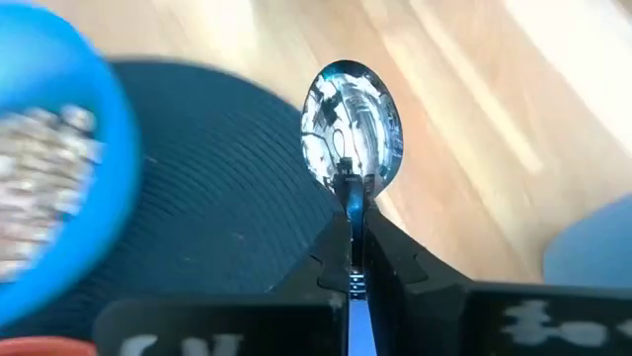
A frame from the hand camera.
The surface at <123, 205> — depth? Reply in plain English.
Somewhere near 6.5 inches.
How distant is the spoon seen at <351, 124> from the surface at <38, 258>? Reply in plain English.
About 5.1 inches.
Compared with the surface at <38, 258>, is the surface at <62, 45> farther from the camera? (yes/no)
yes
Quick sanity check: the spoon seen at <351, 124> more than 10 inches out from the camera? (yes/no)
no
If you measured from the camera, would the surface at <468, 251> or the surface at <15, 279> be closer? Reply in plain English.
That would be the surface at <15, 279>.
